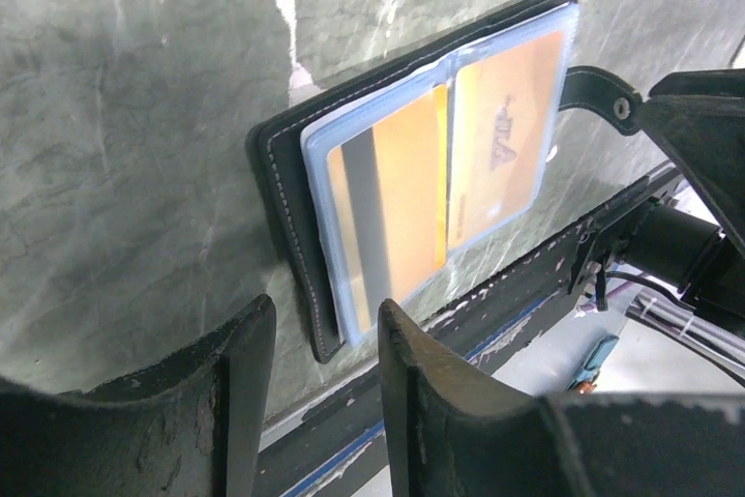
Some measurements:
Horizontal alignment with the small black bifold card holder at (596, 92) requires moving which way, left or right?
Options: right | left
right
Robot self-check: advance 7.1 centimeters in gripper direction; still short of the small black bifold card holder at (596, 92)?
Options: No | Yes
Yes
